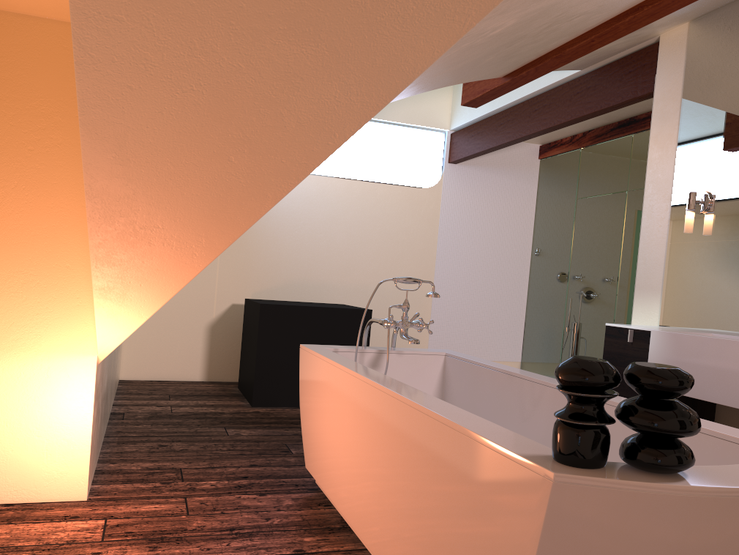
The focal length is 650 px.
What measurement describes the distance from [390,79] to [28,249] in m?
1.78

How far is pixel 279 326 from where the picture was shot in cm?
478

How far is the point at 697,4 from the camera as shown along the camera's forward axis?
10.1 feet

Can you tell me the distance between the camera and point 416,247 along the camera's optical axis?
6.32 m

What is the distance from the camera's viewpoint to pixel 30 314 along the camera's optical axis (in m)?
2.54

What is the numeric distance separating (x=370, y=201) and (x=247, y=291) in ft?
4.71

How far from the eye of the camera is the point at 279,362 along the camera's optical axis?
479 cm

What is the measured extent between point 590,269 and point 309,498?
3844mm

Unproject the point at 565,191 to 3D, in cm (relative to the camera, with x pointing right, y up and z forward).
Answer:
(189, 82, 627)

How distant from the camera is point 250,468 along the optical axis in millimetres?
3230

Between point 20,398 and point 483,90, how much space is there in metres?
2.70

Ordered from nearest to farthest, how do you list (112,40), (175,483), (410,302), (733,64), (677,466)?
(677,466)
(112,40)
(175,483)
(733,64)
(410,302)

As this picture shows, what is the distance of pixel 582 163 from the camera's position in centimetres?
608

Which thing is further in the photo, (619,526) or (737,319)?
(737,319)

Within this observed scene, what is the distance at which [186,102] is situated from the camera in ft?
4.77

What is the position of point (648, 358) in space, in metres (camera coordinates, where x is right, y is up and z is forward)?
(1.30, -0.38, 3.01)

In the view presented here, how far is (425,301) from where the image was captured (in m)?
6.36

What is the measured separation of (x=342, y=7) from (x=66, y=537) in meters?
2.04

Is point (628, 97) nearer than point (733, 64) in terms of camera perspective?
No

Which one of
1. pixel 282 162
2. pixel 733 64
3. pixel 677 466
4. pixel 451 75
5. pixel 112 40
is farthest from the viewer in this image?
pixel 733 64

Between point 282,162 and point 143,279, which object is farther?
point 143,279

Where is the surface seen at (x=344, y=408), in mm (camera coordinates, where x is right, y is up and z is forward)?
(-94, -486, 2396)

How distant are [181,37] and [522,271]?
226 inches
